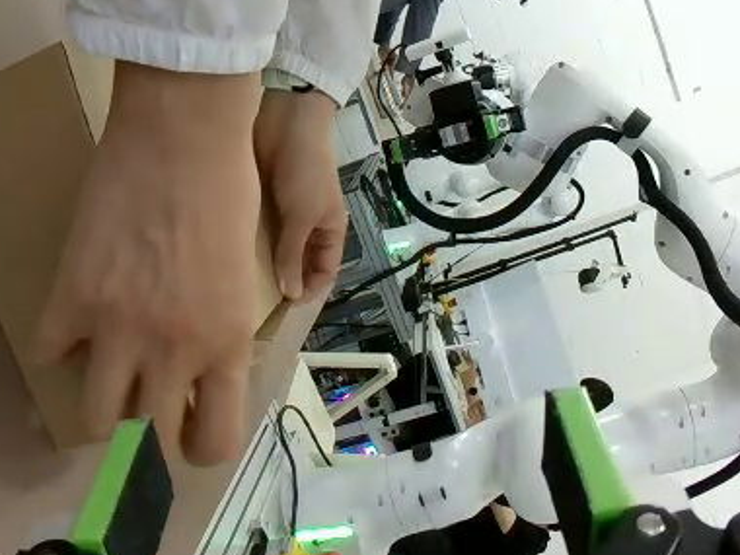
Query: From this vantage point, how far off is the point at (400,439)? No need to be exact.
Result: Around 287 cm.
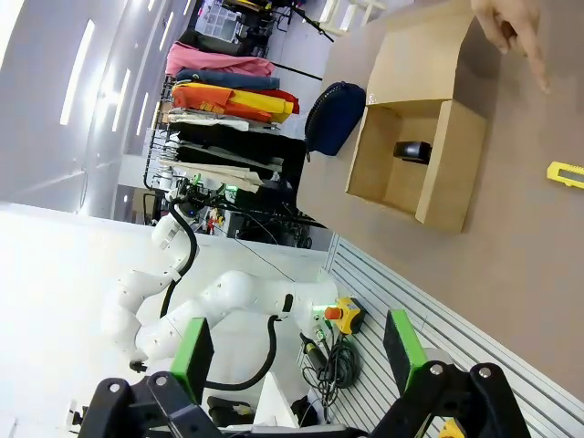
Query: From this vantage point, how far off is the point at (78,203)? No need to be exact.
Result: Around 366 cm.
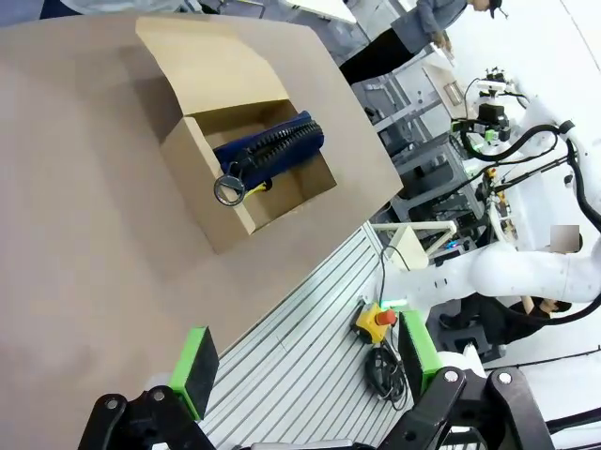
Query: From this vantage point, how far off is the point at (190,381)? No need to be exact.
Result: Around 11 cm.
